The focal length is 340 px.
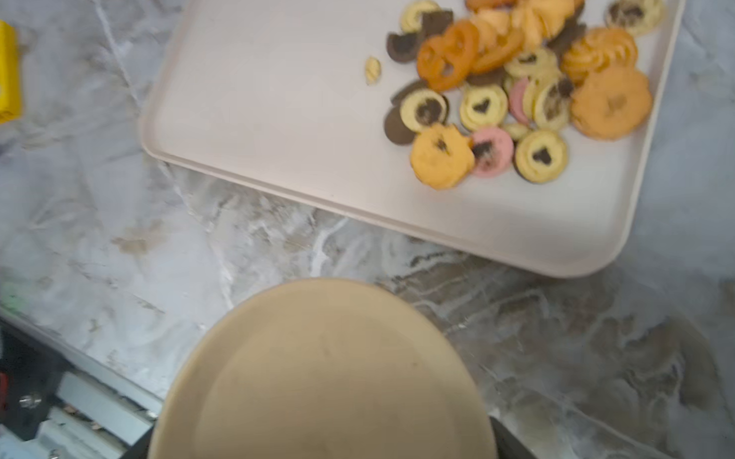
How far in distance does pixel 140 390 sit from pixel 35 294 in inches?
6.29

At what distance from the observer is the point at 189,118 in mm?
295

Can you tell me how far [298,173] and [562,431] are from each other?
234 mm

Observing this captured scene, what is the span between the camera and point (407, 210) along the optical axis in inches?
9.66

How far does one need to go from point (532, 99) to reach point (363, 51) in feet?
0.430

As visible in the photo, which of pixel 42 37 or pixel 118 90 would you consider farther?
pixel 42 37

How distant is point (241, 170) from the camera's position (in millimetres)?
275

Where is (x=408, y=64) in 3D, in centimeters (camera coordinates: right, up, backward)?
(2.9, 11.7, -26.9)

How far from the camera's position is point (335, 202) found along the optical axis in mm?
255

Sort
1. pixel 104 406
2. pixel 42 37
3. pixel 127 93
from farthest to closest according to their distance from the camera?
pixel 42 37 → pixel 127 93 → pixel 104 406

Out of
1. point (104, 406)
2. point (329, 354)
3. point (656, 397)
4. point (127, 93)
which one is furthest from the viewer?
point (127, 93)

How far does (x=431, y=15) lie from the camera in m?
0.267

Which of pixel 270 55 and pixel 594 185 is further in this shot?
pixel 270 55

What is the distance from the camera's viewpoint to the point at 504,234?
0.231 metres

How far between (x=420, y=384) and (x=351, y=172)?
19.1 cm

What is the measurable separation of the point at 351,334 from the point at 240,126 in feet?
0.818

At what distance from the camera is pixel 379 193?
0.251 meters

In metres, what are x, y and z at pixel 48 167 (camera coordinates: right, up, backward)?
(-0.341, 0.062, -0.321)

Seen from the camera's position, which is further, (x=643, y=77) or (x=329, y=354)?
(x=643, y=77)

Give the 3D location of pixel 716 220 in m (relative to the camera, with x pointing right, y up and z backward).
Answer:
(0.196, 0.004, -0.218)

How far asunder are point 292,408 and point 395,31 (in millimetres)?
275

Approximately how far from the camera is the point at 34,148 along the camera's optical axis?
331 millimetres

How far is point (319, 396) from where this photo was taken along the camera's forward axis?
0.267ft
